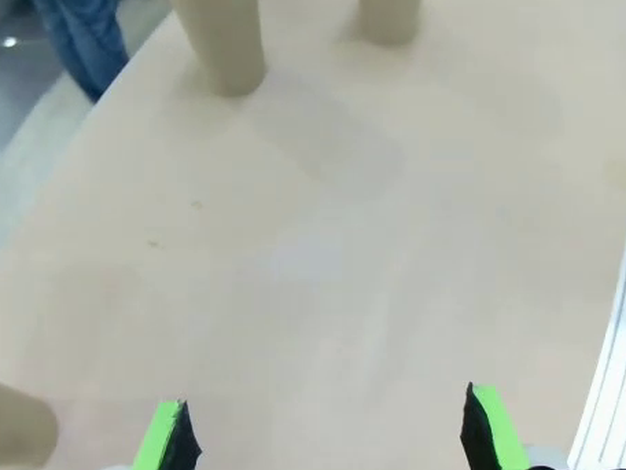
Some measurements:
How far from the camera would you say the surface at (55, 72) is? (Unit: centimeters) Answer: 183.4 cm
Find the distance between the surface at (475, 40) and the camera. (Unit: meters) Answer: 0.553 m
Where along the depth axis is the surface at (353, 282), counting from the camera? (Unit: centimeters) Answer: 44.0 cm
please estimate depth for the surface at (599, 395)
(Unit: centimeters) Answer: 51.0 cm
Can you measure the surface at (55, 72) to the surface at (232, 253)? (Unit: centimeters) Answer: 184.8 cm
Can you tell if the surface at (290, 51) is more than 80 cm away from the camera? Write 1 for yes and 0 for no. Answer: 0
